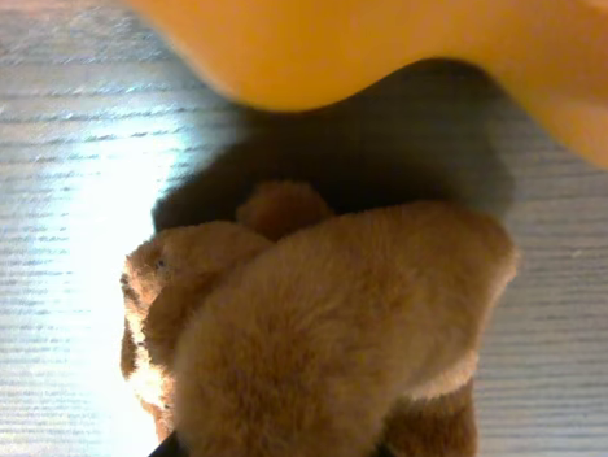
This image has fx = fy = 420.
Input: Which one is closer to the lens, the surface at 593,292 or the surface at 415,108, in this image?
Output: surface at 415,108
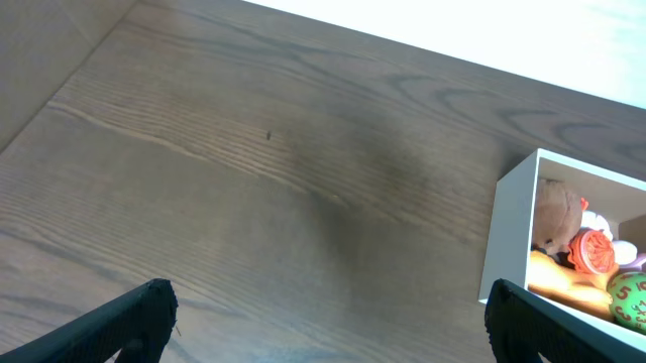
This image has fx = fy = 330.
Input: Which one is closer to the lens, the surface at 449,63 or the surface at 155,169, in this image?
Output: surface at 155,169
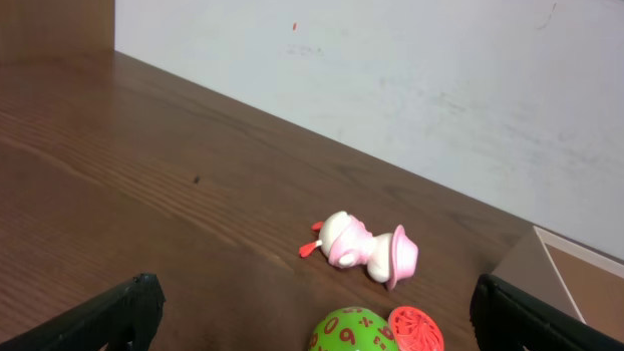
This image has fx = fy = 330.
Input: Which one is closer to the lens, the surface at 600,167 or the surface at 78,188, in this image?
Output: surface at 78,188
